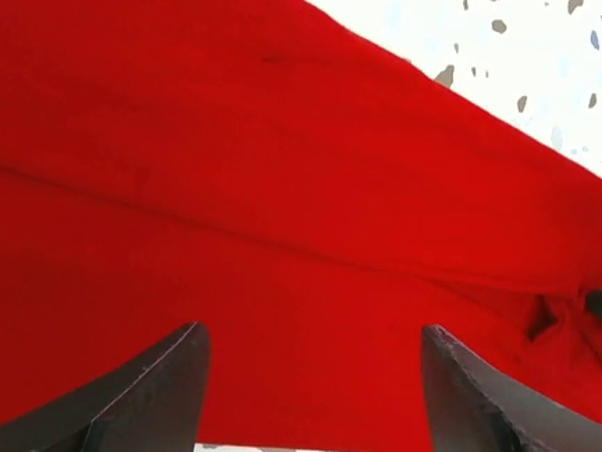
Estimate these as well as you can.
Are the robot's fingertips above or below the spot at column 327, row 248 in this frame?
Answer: The robot's fingertips appear below the spot at column 327, row 248 in the frame.
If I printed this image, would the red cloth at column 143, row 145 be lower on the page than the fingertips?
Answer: No.
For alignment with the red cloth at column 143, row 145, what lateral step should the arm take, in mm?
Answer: It comes to 73 millimetres to the left.
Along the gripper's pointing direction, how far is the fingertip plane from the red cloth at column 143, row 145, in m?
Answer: About 0.098 metres along the axis.
